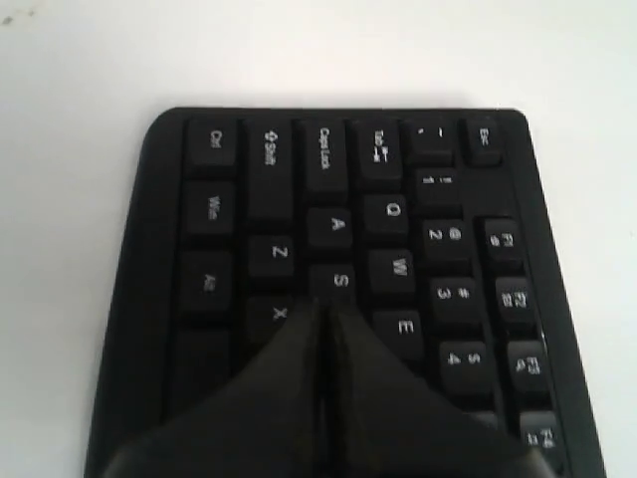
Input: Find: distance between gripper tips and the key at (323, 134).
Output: Around 79 mm to the key at (323, 134).
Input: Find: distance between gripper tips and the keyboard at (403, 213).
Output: Around 60 mm to the keyboard at (403, 213).
